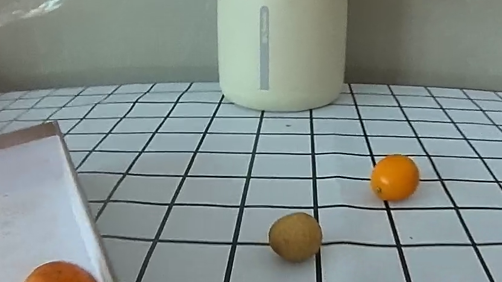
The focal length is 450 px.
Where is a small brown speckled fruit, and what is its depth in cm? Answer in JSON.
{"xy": [294, 234], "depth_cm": 23.1}
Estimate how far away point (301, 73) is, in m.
0.420
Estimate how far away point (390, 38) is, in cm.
53.3
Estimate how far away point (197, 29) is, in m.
0.531
